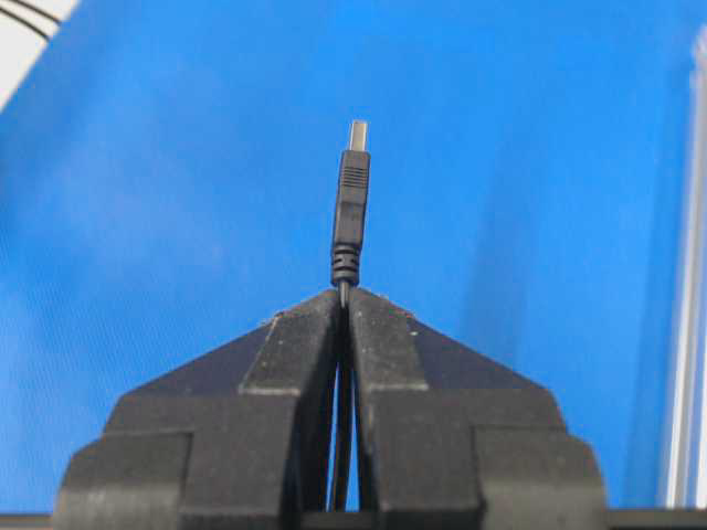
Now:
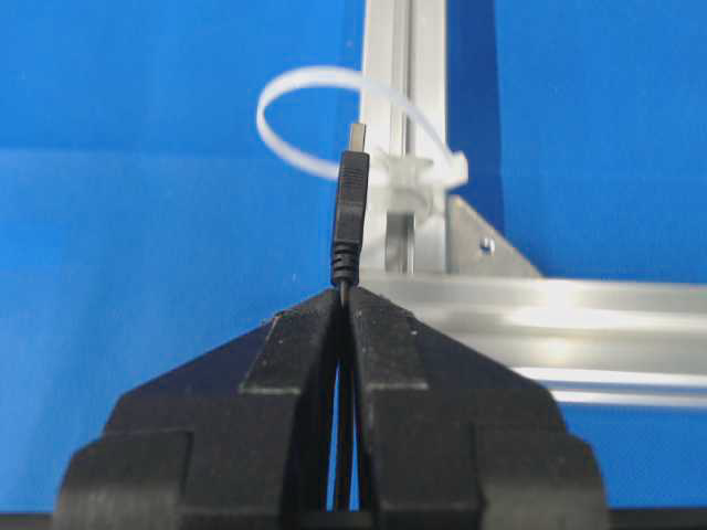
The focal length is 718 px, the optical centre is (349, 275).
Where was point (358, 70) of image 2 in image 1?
out of view
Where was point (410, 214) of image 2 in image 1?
out of view
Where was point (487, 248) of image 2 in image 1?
out of view
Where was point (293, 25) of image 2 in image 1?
hidden
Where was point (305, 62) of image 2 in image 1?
out of view
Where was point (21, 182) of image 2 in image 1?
out of view
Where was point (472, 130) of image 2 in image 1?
out of view
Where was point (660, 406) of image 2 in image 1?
out of view
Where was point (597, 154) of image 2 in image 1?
out of view
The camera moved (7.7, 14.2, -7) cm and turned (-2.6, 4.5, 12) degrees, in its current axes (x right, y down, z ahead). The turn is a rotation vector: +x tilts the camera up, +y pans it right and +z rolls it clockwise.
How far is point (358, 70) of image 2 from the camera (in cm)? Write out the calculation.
Same point in image 1: out of view, so can't triangulate
Depth by eye ≈ 27.6 cm
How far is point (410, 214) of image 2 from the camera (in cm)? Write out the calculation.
Same point in image 1: out of view, so can't triangulate
Depth by eye ≈ 21.8 cm
